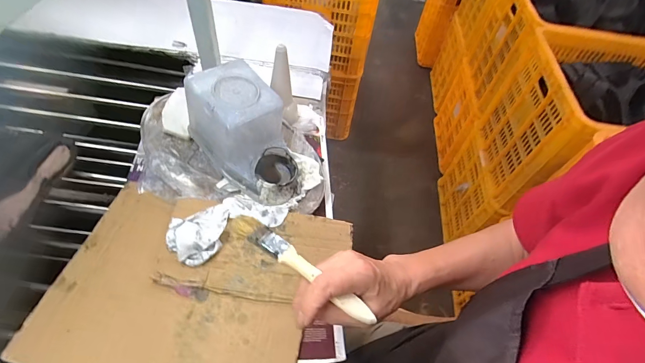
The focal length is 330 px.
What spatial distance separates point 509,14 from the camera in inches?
44.95

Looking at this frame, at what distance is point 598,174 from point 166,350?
445mm

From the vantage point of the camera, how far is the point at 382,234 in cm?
138.8

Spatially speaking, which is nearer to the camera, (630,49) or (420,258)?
(420,258)

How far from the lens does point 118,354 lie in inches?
14.24

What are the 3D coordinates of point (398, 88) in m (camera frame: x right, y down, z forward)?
(0.390, -0.481, 1.722)

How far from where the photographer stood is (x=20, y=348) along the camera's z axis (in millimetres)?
354

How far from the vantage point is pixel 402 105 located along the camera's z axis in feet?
5.59

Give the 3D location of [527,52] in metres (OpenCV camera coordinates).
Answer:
(0.593, -0.374, 0.977)

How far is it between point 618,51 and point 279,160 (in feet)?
3.54

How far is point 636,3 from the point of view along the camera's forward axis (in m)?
0.98

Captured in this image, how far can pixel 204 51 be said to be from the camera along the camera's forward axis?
58.9 centimetres

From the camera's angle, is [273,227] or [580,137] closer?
[273,227]

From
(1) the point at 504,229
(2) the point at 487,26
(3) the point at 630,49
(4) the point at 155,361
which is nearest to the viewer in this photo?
(4) the point at 155,361

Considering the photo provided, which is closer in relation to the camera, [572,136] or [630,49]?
[572,136]

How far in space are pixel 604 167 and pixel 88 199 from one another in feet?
3.21

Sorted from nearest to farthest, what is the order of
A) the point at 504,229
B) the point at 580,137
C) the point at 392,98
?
the point at 504,229, the point at 580,137, the point at 392,98

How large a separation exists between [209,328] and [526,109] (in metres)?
0.99

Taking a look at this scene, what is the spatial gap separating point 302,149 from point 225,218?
178mm

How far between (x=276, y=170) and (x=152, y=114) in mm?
242

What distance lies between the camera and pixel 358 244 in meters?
1.33

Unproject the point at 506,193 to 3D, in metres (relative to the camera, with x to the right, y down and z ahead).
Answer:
(0.547, 0.035, 0.994)

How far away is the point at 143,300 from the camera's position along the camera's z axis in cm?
40.1
